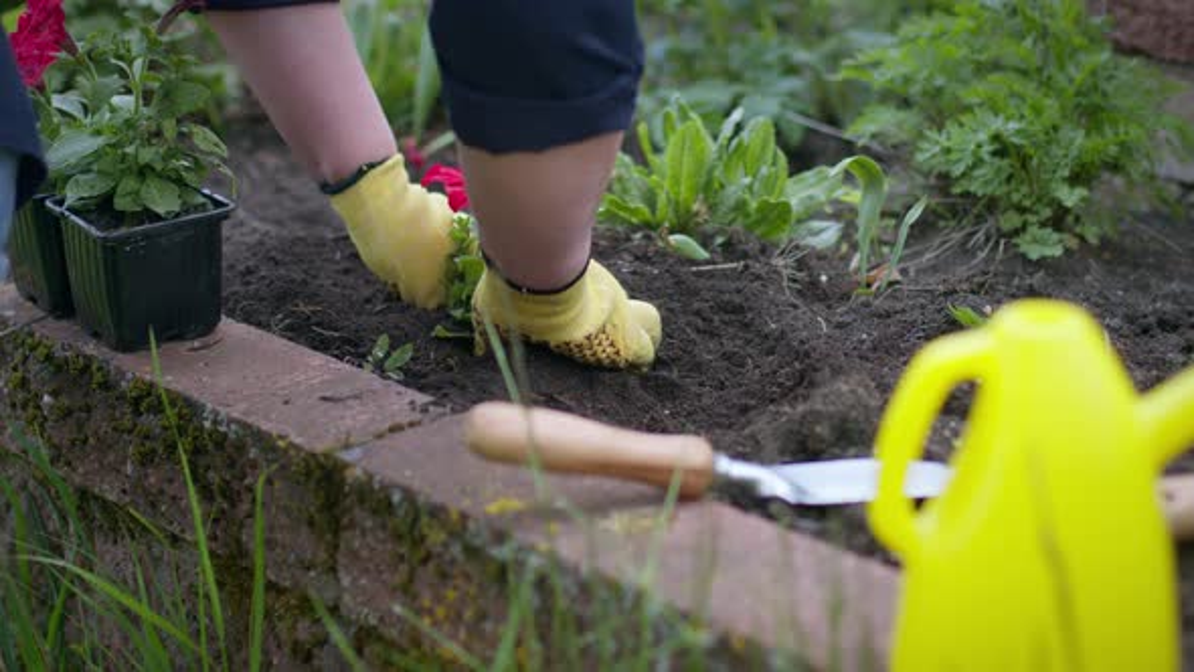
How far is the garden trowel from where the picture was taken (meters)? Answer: roughly 1.07 metres
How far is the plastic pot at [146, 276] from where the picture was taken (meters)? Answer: roughly 1.30 metres
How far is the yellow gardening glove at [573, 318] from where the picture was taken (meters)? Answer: roughly 1.29 metres
